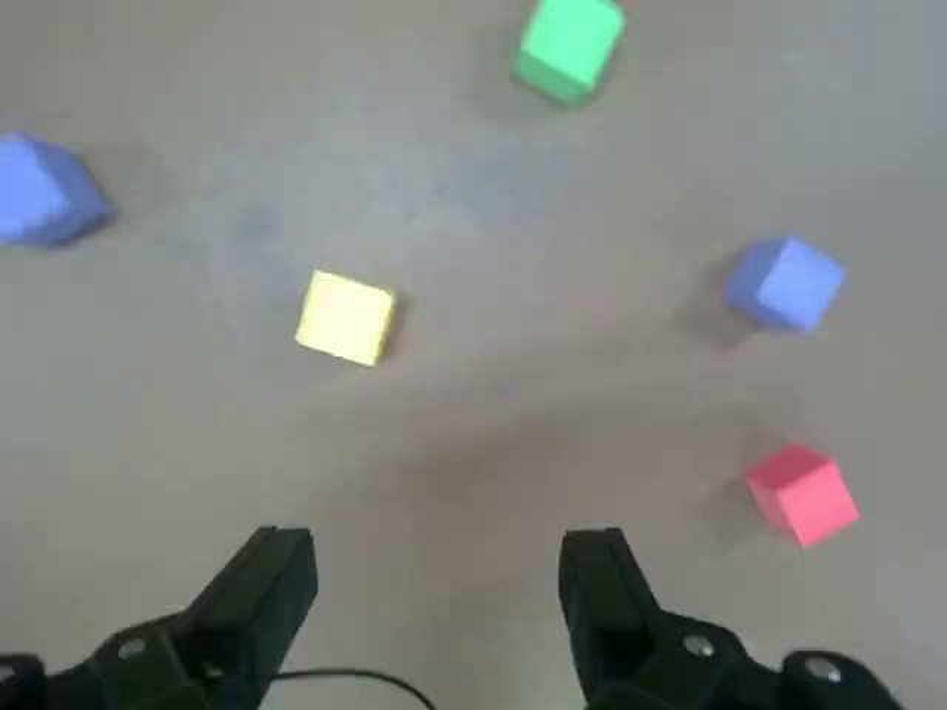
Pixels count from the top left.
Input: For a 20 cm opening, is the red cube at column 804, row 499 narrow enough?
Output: Yes
